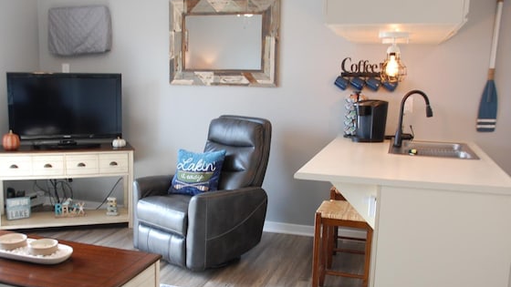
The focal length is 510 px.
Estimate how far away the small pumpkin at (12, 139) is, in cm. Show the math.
Edge pixels: (10, 130), (10, 150)
Actual size ≈ 16.4 cm
Apparent size = 150 − 130 = 20 px
Distance = focal length × actual size ÷ apparent size = 510 × 16.4 ÷ 20 = 418.2 cm
